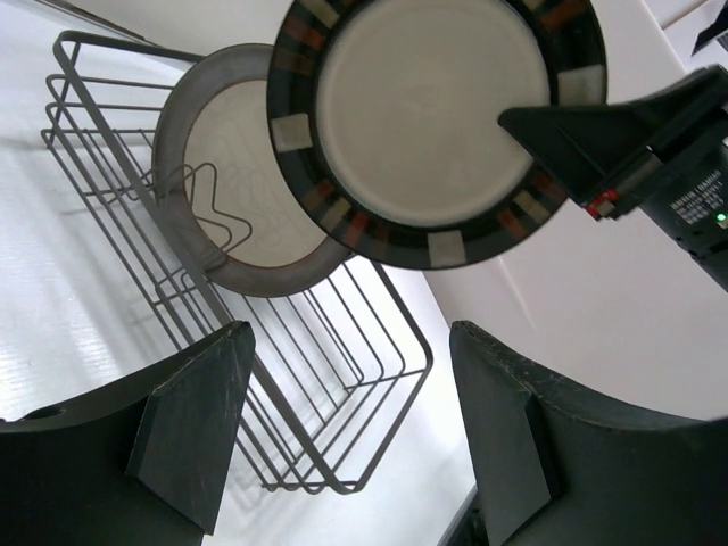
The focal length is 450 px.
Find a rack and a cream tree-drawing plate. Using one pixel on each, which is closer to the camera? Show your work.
Rack: pixel (345, 363), depth ≈ 58.0 cm
Cream tree-drawing plate: pixel (241, 224), depth ≈ 42.9 cm
Compare the depths: 42.9 < 58.0
Closer to the camera: cream tree-drawing plate
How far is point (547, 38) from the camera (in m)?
0.276
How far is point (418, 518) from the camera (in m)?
0.557
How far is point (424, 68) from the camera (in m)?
0.294
